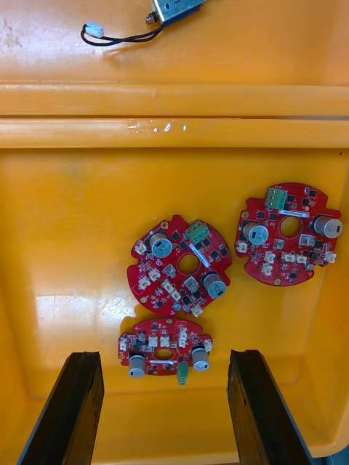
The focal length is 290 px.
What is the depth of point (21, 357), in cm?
28.5
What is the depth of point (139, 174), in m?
0.22
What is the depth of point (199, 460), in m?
0.26
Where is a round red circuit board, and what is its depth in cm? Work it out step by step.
Pixel: (143, 338)
Edge pixels: (118, 346), (211, 346)
Size in the image = 211 - 118 = 93 px
Actual size ~ 9.0 cm
Distance from the camera = focal length * actual size / size in the image = 290 * 9.0 / 93 = 28.1 cm
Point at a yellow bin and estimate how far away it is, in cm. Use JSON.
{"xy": [85, 155], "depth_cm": 21.5}
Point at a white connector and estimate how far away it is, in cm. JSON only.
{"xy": [269, 257], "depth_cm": 23.8}
